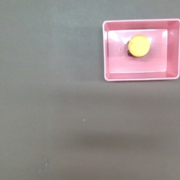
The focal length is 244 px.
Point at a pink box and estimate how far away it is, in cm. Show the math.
Position in the image: (142, 22)
Endpoints: (141, 19), (143, 80)
Apparent size = √((143 - 141)² + (80 - 19)²) = 61 px
Real size ≈ 11.5 cm
Depth = focal length · real size / apparent size = 244 · 11.5 / 61 = 46.0 cm
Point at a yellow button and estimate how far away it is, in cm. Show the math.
Position in the image: (138, 46)
Endpoints: (139, 34), (139, 57)
Apparent size = 57 - 34 = 23 px
Real size ≈ 4.0 cm
Depth = focal length · real size / apparent size = 244 · 4.0 / 23 = 42.4 cm
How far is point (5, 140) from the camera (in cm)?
57.1
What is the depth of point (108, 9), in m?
0.500
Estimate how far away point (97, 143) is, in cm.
57.4
